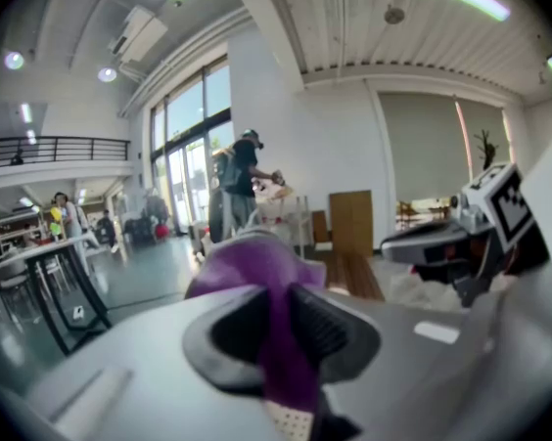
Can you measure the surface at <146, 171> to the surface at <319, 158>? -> Approx. 4.53 m
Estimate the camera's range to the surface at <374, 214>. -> Approx. 1.87 m
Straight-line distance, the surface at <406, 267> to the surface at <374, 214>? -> Approx. 0.83 m
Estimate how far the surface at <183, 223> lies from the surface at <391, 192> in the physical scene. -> Approx. 4.34 m
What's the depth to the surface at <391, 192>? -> Approx. 1.73 m
